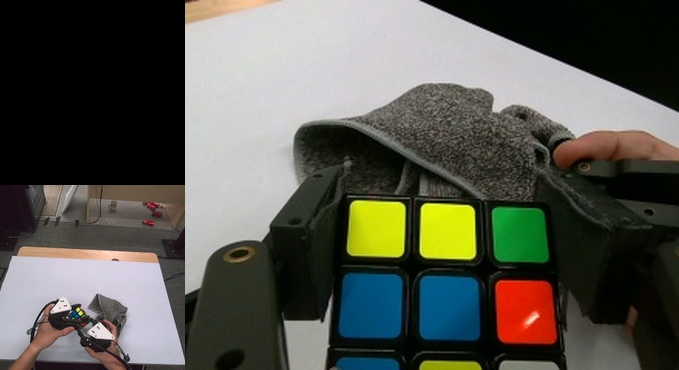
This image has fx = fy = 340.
**Question:** The surface at x=292, y=65 or the cube at x=448, y=302: which one is nearer the camera?
**Answer:** The cube at x=448, y=302 is nearer.

**Question:** The surface at x=344, y=233 or the surface at x=398, y=77: which one is nearer the camera?
**Answer:** The surface at x=344, y=233 is nearer.

**Question:** The surface at x=487, y=236 or the surface at x=676, y=84: which one is nearer the camera?
**Answer:** The surface at x=487, y=236 is nearer.

**Question:** The surface at x=537, y=338 or the surface at x=676, y=182: which one is nearer the camera?
**Answer:** The surface at x=537, y=338 is nearer.

**Question:** How distant is the surface at x=344, y=233 from the cube at x=448, y=302?
**Answer:** About 3.1 cm apart.

**Question:** Can you estimate how far the surface at x=676, y=84 is from the surface at x=292, y=65?
**Answer:** It comes to 58.6 cm.

